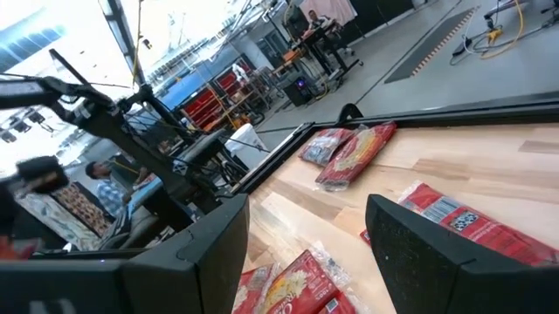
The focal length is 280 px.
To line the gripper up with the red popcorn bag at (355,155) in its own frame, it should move 12.7 centimeters to the right and 12.5 centimeters down.
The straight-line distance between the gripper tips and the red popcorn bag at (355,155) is 44.4 centimeters.
